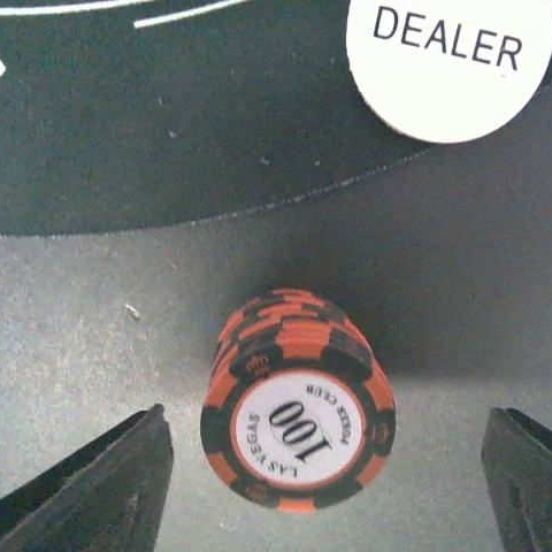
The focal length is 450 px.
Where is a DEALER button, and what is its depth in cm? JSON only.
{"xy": [449, 58], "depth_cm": 10.2}
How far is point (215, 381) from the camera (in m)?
0.09
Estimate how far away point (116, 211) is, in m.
0.11
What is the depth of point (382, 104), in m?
0.10
